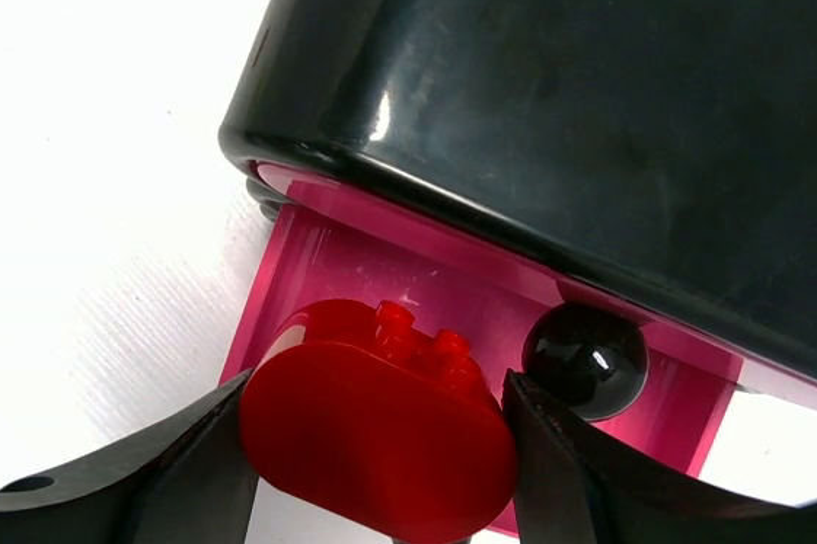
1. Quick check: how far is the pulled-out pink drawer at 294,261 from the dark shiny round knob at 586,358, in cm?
roughly 10.1 cm
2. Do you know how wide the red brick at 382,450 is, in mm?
roughly 58 mm
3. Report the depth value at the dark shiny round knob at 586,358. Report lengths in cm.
roughly 13.6 cm
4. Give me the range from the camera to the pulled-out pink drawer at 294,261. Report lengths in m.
roughly 0.190 m
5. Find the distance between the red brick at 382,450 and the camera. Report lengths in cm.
roughly 11.9 cm
